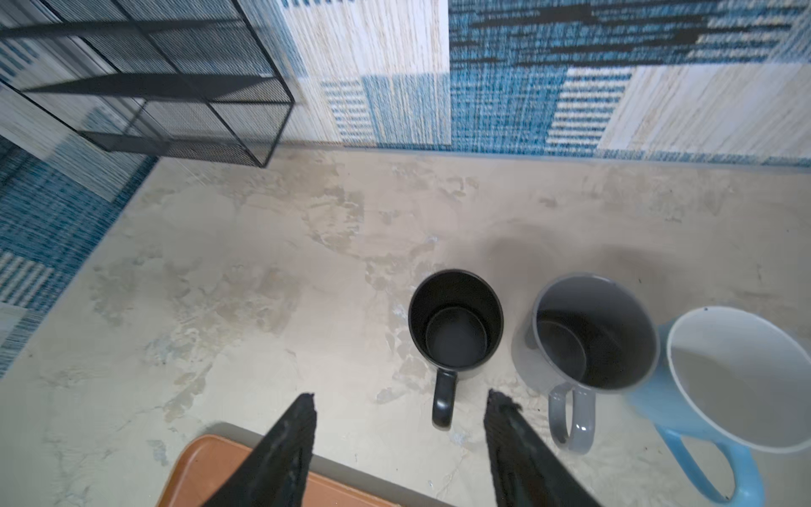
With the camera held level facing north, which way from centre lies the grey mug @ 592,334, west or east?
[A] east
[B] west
[A]
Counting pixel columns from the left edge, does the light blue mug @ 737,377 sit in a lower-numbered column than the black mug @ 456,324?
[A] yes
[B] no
[B]
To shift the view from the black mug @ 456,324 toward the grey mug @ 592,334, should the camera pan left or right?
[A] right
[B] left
[A]
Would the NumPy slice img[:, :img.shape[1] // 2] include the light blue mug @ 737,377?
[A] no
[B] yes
[A]
